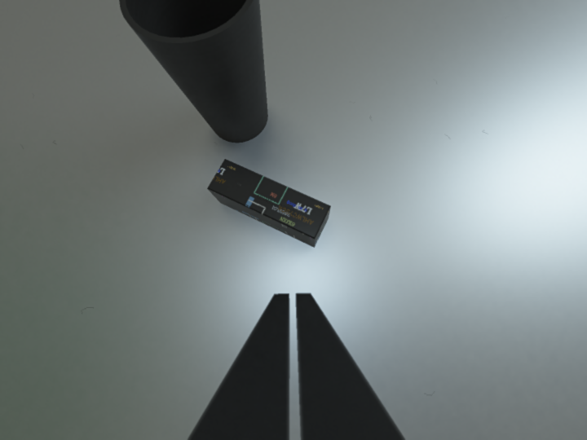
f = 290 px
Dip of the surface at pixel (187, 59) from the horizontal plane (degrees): 85
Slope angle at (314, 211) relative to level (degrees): 0
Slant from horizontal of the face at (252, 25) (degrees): 84
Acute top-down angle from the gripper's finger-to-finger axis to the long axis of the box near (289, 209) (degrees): 28
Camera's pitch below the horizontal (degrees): 74
